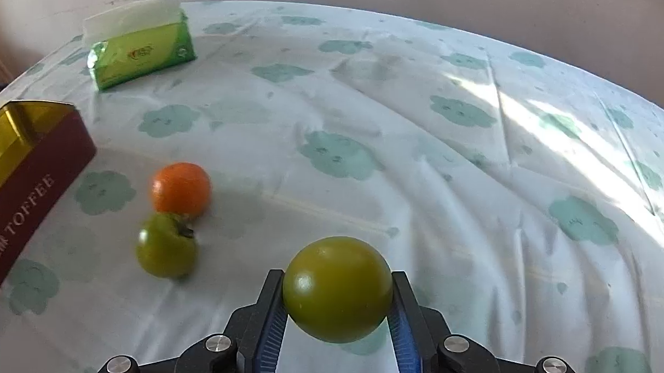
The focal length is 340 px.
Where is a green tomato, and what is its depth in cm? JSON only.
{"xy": [338, 279], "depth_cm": 9.7}
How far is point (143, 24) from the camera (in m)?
0.313
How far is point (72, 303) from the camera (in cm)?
15.4
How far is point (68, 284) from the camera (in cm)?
16.2
